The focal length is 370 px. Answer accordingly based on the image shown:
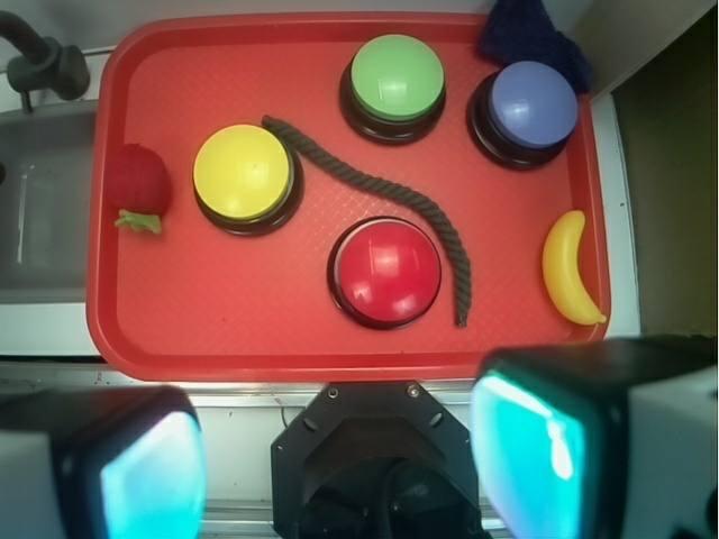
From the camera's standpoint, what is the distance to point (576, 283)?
0.263 meters

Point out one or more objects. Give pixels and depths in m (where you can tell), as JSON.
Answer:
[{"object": "yellow button", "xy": [244, 173], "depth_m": 0.255}, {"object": "red tray", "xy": [226, 326], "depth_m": 0.280}, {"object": "toy banana", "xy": [572, 271], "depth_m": 0.263}, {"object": "red button", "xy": [384, 271], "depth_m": 0.250}, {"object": "dark rope", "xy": [397, 191]}]

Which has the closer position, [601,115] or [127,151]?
[127,151]

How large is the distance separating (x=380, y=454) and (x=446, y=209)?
7.29 inches

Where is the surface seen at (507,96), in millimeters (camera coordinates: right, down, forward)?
(123, -133, 267)

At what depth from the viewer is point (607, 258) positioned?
0.274 m

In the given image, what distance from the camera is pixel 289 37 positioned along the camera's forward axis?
0.973 ft

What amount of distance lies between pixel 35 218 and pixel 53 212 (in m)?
0.017

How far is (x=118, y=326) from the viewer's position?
278mm

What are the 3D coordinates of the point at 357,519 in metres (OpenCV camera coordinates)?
(0.009, 0.129, 0.189)

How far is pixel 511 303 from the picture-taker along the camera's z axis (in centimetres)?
28.4

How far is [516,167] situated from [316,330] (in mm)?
205

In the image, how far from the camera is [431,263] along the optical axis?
0.841 ft

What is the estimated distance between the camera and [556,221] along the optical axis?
27.9cm

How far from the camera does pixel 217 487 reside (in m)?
0.271

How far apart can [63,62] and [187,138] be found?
11.2 cm
